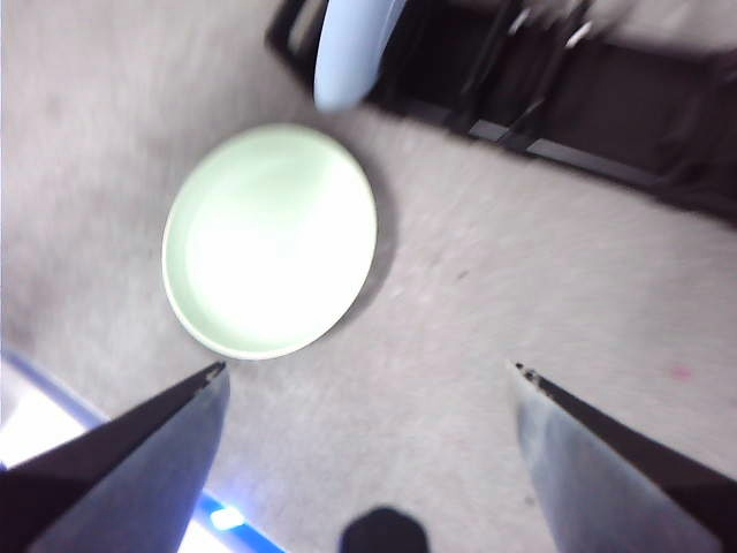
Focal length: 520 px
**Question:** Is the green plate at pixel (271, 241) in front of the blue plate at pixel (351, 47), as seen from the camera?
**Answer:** No.

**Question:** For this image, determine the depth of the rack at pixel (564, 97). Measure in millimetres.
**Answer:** 397 millimetres.

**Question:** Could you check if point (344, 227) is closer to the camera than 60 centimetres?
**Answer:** Yes.

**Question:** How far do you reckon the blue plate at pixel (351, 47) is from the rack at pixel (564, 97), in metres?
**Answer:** 0.181 metres.

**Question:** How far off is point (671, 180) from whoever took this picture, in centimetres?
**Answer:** 34.8 centimetres.

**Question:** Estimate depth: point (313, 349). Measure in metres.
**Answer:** 0.428 metres.

